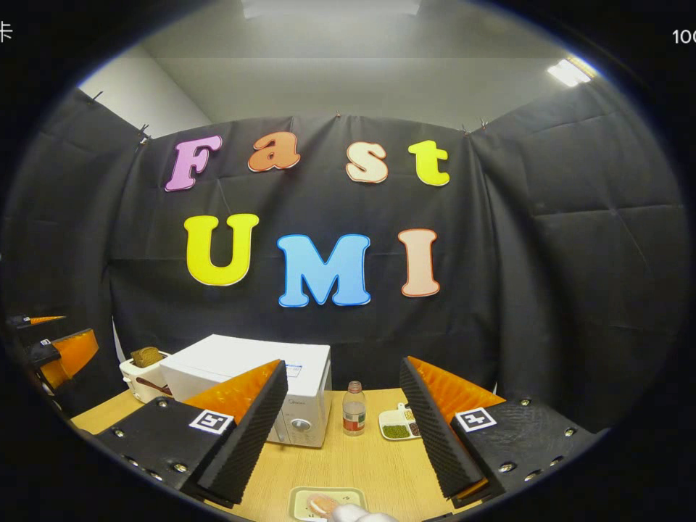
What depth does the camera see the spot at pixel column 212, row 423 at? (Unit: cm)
5.5 cm
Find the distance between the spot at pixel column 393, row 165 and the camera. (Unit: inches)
36.8 in
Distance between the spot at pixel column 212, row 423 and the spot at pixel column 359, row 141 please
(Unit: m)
1.113 m
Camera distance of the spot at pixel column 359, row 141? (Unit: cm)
92.7 cm
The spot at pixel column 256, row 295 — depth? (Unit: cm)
82.1 cm
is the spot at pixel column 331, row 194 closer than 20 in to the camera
No
